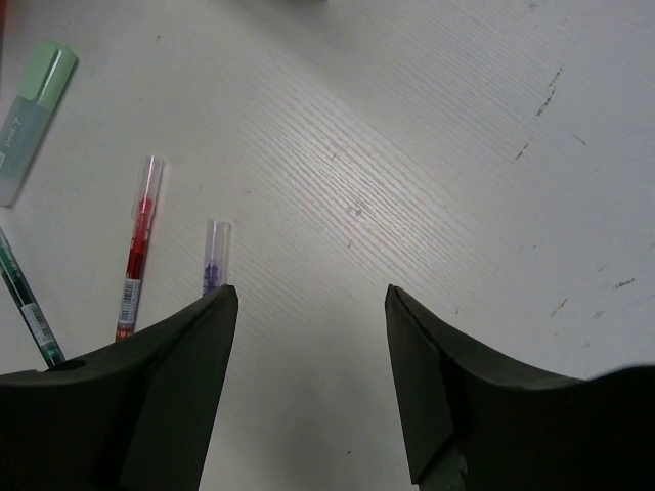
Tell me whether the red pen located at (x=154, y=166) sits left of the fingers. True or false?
true
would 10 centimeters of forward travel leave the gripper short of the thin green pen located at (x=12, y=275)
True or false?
false
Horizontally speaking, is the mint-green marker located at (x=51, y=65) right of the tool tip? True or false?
false
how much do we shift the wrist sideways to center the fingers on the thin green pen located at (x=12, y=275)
left 8.3 inches
